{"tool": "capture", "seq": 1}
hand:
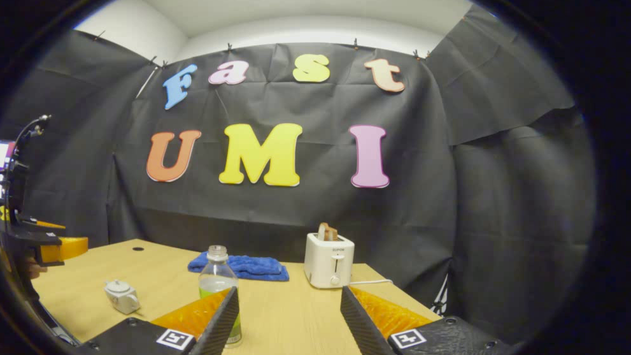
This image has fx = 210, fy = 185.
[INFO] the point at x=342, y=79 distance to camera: 39.5 in
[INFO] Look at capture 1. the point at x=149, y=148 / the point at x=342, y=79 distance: 46.9 in
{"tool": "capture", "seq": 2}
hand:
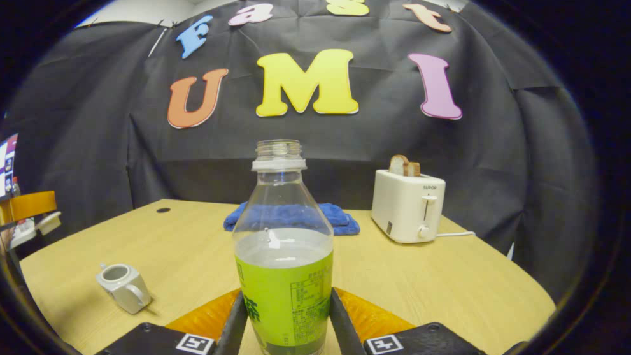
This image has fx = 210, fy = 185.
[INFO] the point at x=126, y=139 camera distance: 30.3 in
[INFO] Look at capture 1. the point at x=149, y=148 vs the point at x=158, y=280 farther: the point at x=149, y=148
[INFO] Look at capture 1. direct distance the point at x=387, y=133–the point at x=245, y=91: 30.3 in
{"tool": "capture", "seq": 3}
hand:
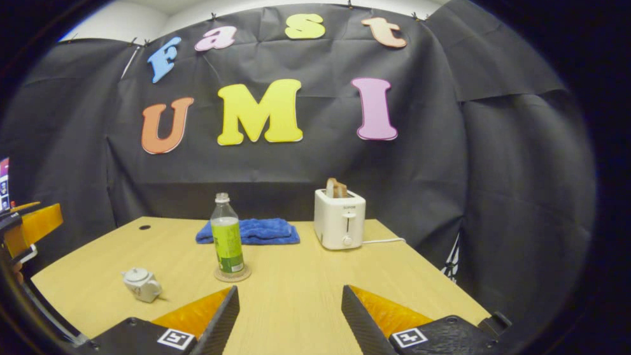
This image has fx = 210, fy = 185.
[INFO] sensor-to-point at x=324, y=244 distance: 23.0 in
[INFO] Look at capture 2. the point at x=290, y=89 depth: 26.9 in
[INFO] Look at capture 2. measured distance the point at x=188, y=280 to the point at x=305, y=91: 28.0 in
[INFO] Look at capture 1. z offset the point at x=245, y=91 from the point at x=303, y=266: 8.7 in
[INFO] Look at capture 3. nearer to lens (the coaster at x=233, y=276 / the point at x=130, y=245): the coaster at x=233, y=276
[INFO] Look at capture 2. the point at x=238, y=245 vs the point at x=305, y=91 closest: the point at x=238, y=245
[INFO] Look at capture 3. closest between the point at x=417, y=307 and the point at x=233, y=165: the point at x=417, y=307
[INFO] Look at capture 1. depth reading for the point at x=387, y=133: 34.9 in
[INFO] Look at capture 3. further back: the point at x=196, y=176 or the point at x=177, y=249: the point at x=196, y=176
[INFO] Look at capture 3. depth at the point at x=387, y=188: 31.6 in
